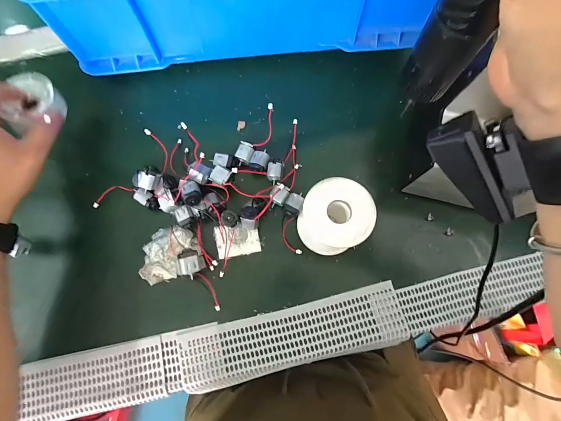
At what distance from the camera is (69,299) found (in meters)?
0.34

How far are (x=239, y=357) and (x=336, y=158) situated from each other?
0.782 ft

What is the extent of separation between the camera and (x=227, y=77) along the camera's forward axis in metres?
0.37

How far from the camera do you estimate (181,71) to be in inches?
14.42

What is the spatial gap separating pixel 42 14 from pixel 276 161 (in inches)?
10.12

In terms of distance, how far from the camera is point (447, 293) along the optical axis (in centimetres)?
31.6

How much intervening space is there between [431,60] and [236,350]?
0.947 feet

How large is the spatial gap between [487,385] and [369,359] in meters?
0.52

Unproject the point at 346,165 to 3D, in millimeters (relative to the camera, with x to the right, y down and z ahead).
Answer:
(76, -52, 351)

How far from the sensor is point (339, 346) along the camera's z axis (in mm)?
299

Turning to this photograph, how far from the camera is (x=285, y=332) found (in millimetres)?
302

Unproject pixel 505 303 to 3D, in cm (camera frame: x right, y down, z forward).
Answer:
(22.3, 9.3, 31.0)

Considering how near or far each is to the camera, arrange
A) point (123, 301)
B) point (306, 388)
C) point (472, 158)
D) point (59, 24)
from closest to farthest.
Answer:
point (472, 158) → point (59, 24) → point (306, 388) → point (123, 301)

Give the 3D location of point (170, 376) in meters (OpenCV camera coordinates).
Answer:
(-0.108, 0.161, 0.287)

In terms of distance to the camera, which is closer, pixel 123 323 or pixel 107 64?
pixel 107 64

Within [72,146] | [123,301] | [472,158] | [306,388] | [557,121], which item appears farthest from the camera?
[123,301]

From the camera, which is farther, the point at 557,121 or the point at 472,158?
the point at 472,158

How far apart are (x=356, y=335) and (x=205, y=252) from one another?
17.5 cm

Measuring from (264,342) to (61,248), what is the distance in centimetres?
24.5

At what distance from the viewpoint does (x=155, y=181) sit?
1.009ft

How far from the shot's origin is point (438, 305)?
0.31 m

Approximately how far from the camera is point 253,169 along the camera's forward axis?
329 mm

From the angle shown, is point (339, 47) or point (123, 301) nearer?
point (339, 47)
